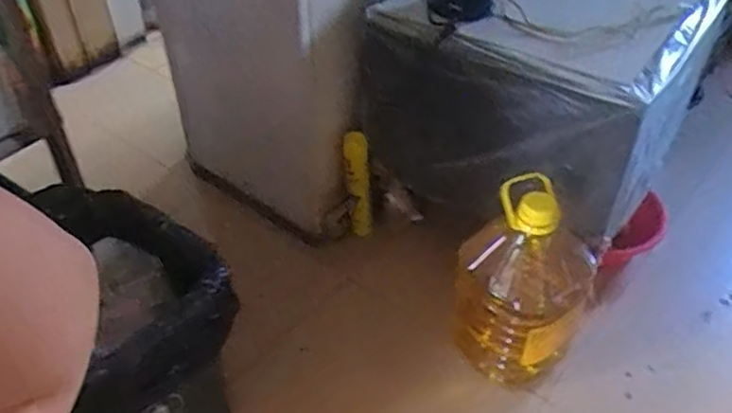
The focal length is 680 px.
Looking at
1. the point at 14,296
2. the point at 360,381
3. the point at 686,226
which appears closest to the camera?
the point at 14,296

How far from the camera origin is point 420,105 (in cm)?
149.1

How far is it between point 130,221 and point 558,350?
893 mm

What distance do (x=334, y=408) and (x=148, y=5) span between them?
127.3 cm

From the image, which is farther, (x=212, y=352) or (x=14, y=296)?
(x=212, y=352)

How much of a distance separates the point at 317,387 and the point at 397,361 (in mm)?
194

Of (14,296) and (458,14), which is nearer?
(14,296)

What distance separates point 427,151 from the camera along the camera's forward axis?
1557 millimetres

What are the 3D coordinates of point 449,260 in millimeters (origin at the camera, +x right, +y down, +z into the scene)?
(211, 135, 1704)

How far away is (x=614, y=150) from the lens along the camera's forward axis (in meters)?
1.303

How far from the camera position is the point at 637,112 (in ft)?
4.004

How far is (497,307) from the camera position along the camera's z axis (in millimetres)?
1415

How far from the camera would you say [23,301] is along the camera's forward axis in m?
0.227

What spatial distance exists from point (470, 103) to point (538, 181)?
9.47 inches

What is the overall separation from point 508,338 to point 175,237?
703mm

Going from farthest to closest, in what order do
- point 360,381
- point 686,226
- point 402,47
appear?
point 686,226 → point 360,381 → point 402,47

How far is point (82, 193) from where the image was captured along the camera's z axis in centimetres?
120.8

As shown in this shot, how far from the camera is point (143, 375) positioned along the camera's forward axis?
3.621 ft

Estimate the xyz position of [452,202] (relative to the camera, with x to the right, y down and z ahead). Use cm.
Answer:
(20.7, -1.0, 161.7)

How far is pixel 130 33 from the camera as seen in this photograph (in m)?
2.399

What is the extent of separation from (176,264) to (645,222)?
105.4 centimetres

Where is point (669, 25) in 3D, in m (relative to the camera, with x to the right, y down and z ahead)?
(0.609, -0.364, 1.357)
